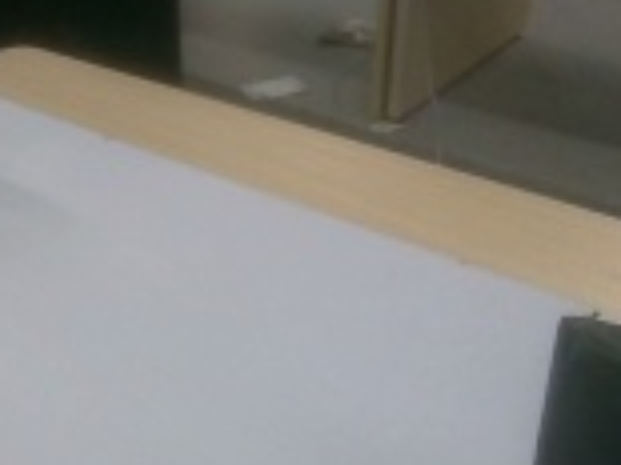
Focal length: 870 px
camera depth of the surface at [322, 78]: 209.8 cm
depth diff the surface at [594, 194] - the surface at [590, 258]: 129.9 cm
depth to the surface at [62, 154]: 44.4 cm
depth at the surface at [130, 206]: 40.5 cm
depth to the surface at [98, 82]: 56.9 cm
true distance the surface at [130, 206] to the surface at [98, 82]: 19.4 cm
